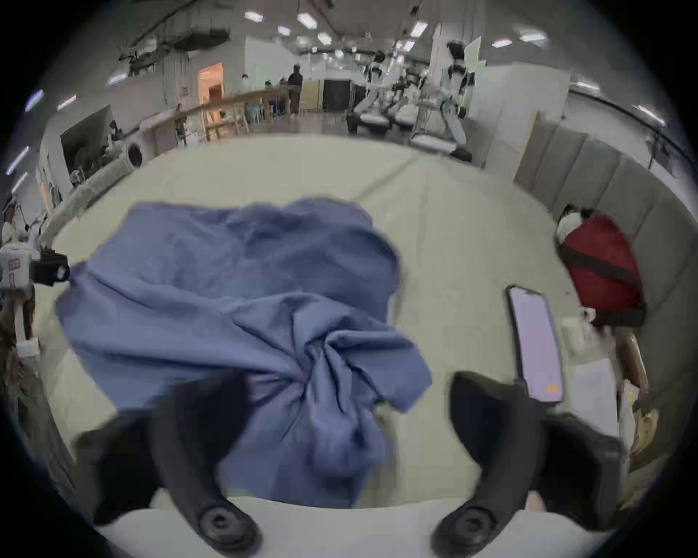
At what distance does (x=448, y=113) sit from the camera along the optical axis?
149.7cm

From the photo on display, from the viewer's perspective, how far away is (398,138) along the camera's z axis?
123.41 inches

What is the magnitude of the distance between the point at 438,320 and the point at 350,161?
1.503 ft

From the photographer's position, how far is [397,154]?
598 millimetres

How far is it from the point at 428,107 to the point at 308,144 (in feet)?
11.052

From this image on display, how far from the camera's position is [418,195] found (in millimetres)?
370

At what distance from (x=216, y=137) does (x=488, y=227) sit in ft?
13.057

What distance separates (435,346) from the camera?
173 mm

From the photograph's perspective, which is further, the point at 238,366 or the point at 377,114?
the point at 377,114

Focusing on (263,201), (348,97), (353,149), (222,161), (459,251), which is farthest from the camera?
(348,97)

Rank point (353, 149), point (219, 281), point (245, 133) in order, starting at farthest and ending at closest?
point (245, 133) → point (353, 149) → point (219, 281)

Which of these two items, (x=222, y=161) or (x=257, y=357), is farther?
(x=222, y=161)

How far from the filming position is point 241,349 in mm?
164

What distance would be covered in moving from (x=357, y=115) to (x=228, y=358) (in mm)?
3675

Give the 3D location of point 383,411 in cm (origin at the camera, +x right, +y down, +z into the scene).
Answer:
(2.6, 10.0, 13.5)

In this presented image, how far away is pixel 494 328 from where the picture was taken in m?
0.187

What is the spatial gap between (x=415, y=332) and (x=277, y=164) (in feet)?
1.553

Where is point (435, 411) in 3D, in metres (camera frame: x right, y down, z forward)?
(0.070, 0.106, 0.135)

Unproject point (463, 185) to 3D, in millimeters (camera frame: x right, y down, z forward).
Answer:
(314, -258, 471)

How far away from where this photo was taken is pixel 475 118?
2101 millimetres

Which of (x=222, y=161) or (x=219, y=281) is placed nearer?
(x=219, y=281)

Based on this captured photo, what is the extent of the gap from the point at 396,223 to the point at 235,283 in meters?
0.227

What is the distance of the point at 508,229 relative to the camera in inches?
13.33
